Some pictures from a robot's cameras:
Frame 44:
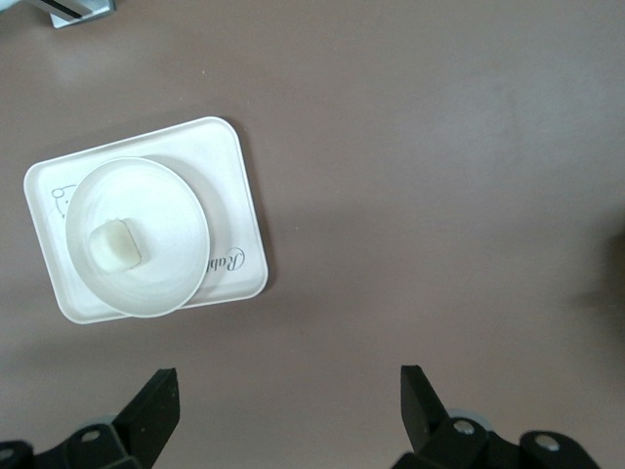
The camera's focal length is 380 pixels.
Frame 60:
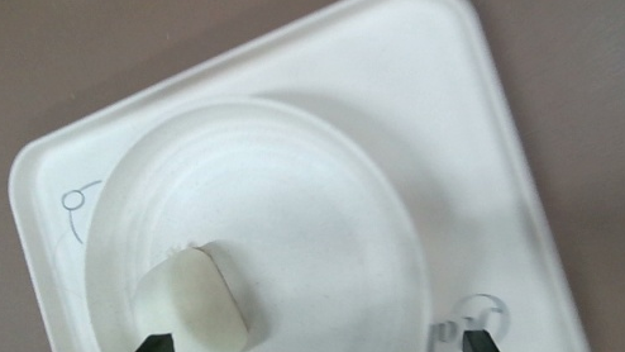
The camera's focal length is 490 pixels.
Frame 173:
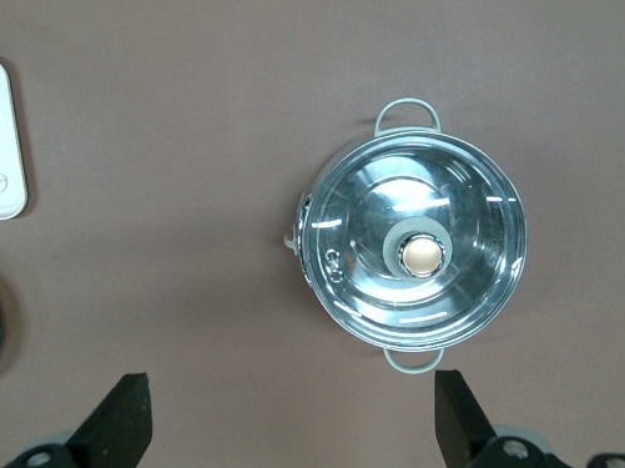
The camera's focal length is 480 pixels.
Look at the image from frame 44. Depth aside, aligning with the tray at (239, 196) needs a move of 8 centimeters to the left and 7 centimeters up.
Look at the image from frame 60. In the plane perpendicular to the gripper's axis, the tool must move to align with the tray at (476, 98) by 7 centimeters to the right and 8 centimeters up.
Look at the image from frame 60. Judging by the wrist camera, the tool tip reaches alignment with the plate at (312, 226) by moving up.
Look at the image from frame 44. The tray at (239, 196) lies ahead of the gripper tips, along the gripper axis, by 29 centimeters.
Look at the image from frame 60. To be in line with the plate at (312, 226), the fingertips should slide 1 centimeter to the left.
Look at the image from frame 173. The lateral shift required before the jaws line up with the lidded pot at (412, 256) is 10 centimeters to the right.
